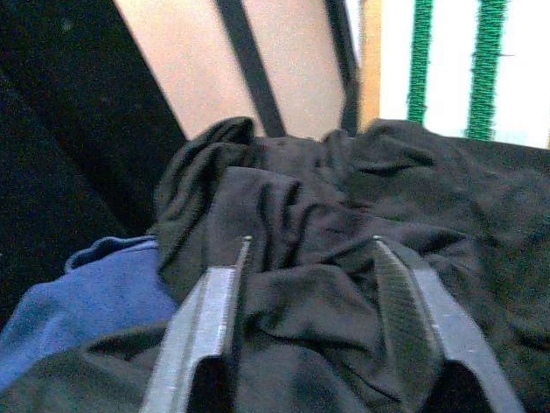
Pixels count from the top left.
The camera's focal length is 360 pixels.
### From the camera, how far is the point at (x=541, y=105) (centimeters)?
17.0 cm

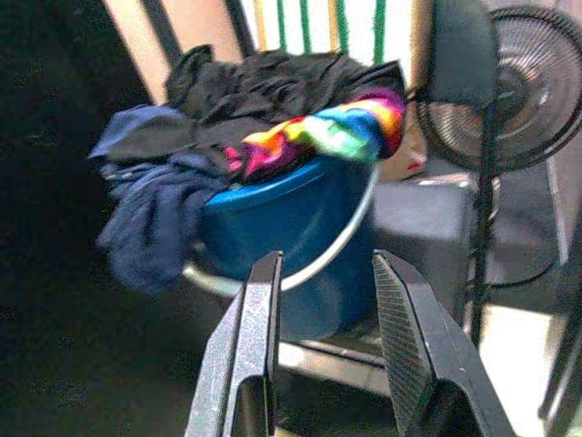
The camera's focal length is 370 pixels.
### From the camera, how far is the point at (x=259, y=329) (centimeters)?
7.4 cm

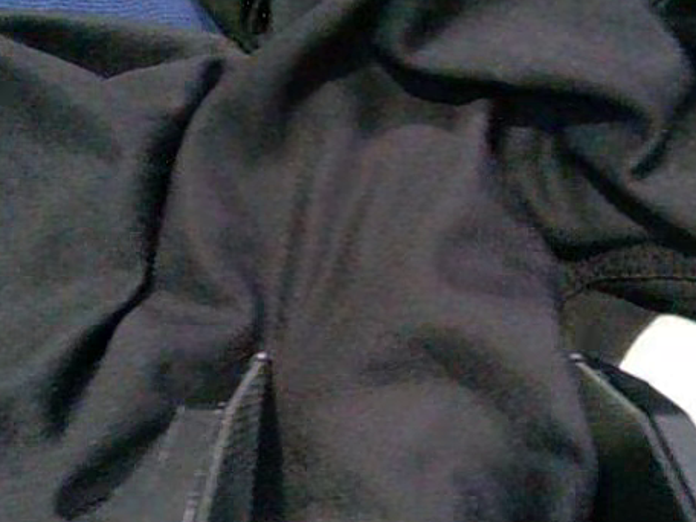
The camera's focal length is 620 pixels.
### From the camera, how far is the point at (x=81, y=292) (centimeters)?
11.9 cm

